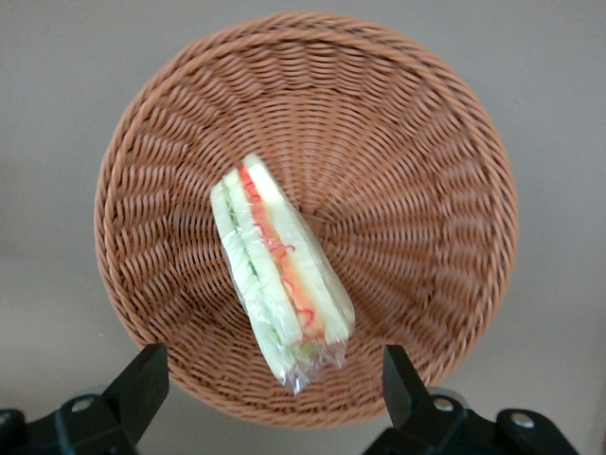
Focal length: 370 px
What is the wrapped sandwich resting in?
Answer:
A round wicker basket
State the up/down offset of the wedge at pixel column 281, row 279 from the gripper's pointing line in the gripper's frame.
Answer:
1.7 cm up.
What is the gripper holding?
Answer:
Nothing
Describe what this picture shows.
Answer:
A plastic-wrapped sandwich with a white, green and orange-red cut side lies in a round brown woven basket on a plain grey surface, with two black gripper fingers at the bottom edge.
